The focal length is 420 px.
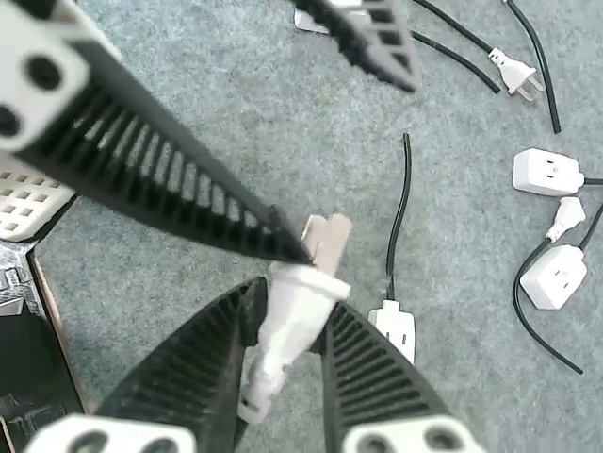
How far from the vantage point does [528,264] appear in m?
0.343

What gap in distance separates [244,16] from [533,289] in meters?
0.300

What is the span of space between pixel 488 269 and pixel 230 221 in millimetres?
288

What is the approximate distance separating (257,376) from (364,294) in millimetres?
202

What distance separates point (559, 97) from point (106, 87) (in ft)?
1.366

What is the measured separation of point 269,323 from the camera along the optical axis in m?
0.110

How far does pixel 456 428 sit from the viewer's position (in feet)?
0.245

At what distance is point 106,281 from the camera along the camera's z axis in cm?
26.1

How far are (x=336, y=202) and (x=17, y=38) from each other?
25.6 cm

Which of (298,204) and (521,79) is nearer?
(298,204)

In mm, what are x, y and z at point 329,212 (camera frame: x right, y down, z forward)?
(13, -10, 307)

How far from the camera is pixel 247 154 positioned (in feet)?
0.977

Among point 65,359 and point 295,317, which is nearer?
point 295,317

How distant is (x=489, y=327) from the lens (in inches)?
12.84

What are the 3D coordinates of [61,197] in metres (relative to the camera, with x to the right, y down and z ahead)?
(-0.146, -0.017, 0.249)

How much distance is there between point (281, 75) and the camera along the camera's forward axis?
0.315m

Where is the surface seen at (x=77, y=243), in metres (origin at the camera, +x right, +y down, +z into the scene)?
(-0.142, 0.010, 0.260)

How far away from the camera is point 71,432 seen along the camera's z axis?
0.067 meters

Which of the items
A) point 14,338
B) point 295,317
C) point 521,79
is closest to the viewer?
point 295,317

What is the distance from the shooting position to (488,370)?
1.049 ft

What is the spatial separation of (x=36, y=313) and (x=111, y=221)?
6.7 centimetres

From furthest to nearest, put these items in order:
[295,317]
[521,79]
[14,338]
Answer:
[521,79] → [14,338] → [295,317]
